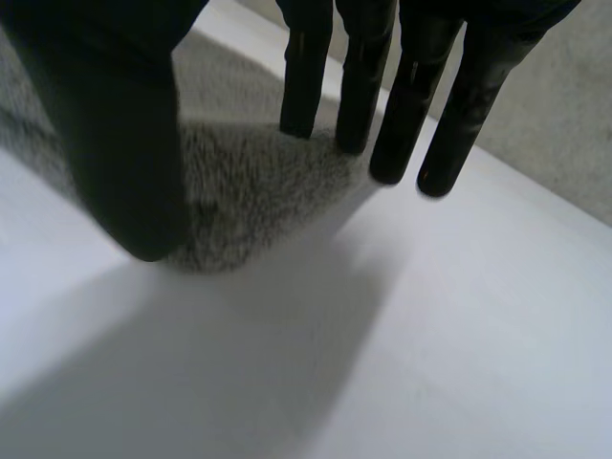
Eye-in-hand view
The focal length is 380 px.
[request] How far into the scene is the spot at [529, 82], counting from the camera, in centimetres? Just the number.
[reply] 54.5
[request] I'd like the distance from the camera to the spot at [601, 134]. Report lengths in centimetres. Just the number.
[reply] 52.5
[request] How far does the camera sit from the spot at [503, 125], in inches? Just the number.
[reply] 22.8
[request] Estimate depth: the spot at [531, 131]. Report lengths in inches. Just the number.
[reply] 22.2
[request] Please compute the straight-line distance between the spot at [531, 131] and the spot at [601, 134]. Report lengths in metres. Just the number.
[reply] 0.087
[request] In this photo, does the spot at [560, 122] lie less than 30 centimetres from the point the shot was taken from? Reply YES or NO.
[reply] NO
